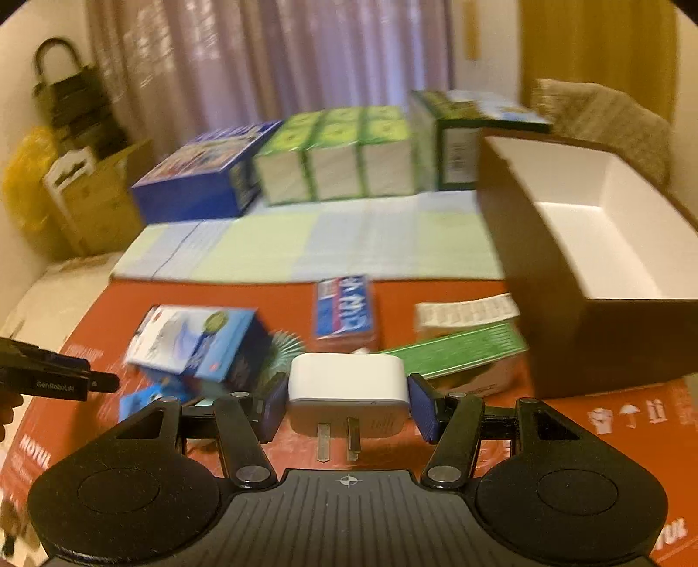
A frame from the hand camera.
Q: For the log: distance between the spot at 392,416 and the spot at 428,152 (centimetres)?
A: ~46.7 centimeters
Q: Tell me whether the spot at 392,416 is closer to the camera than the spot at 110,134. Yes or no?
A: yes
Q: the spot at 235,111 or the spot at 119,277 nearer to camera
A: the spot at 119,277
